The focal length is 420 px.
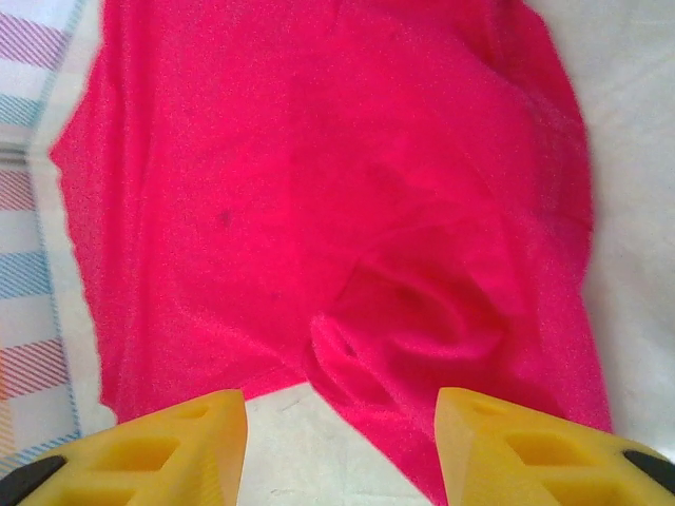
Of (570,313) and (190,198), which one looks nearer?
(570,313)

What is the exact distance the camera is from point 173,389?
42.5cm

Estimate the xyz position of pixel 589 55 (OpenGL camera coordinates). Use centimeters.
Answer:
(10.5, 8.2, -16.8)

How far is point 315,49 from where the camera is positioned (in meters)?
0.259

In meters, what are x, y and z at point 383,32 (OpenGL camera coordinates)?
(0.028, 0.122, -0.225)

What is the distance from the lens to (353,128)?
0.242 metres

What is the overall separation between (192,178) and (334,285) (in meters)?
0.186

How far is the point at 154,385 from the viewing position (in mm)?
450

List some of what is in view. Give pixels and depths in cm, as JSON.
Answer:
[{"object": "rumpled sleeve", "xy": [422, 306], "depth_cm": 21.5}]

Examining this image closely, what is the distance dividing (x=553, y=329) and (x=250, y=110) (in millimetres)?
247

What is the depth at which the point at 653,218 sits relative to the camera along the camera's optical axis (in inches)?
6.25

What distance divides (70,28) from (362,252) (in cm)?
62.6

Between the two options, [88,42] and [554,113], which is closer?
[554,113]

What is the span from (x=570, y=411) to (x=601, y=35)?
0.502 feet

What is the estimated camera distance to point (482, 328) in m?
0.194

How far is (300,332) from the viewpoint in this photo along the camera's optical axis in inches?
11.25

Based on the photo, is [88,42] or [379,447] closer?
[379,447]

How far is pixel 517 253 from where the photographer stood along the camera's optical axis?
18.3cm
